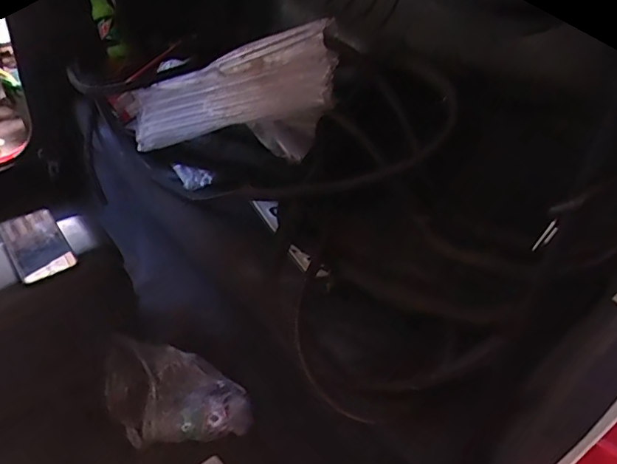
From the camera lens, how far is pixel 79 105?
1.27m

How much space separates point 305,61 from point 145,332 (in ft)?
1.84

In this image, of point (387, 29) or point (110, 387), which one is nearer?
point (110, 387)

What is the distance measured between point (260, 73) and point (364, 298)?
44.4 cm

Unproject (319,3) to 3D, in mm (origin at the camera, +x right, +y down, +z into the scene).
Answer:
(26, -525, 1136)

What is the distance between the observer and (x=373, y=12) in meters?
1.04

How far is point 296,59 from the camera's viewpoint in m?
0.85

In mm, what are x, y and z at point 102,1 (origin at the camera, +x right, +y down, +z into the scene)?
(-507, -569, 1219)

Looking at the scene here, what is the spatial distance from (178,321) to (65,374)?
0.28 m

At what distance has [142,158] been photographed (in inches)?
43.31

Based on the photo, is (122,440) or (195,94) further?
(195,94)

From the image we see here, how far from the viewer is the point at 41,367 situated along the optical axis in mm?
786

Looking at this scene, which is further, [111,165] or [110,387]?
[111,165]

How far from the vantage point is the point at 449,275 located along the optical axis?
70.0 cm

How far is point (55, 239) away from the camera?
0.78m

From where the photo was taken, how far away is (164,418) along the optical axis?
89.4cm

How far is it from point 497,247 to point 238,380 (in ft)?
1.84

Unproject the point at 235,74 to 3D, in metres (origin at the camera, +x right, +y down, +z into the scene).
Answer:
(-0.137, -0.293, 0.924)

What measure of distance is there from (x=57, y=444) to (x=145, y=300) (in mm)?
336

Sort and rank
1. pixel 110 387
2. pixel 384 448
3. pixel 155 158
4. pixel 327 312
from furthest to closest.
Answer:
pixel 155 158 → pixel 110 387 → pixel 327 312 → pixel 384 448

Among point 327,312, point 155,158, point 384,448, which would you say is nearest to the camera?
point 384,448

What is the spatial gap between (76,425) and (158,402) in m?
0.14

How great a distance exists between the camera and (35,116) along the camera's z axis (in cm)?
131.6
